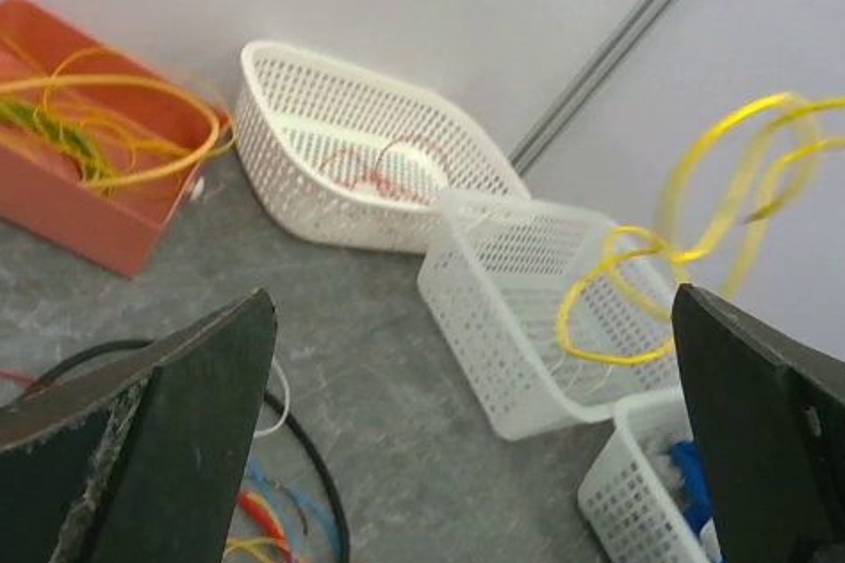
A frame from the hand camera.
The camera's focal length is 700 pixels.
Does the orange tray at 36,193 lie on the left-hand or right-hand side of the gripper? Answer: left
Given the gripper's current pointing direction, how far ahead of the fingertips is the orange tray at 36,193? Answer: roughly 0.234m
